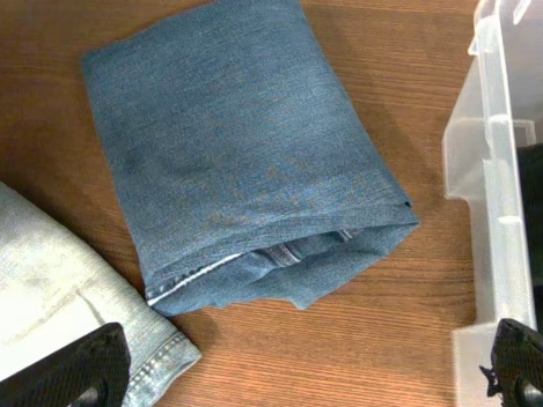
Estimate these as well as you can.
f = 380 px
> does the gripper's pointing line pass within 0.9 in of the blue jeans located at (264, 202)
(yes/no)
no
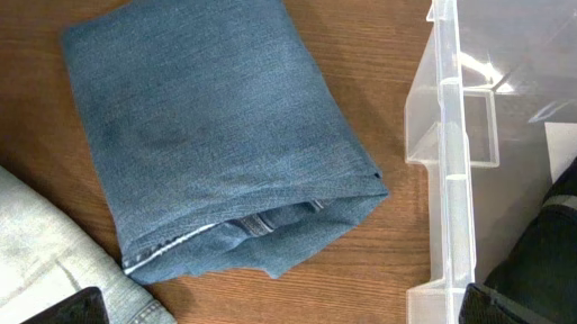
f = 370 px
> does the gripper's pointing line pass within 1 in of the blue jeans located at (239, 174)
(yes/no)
no
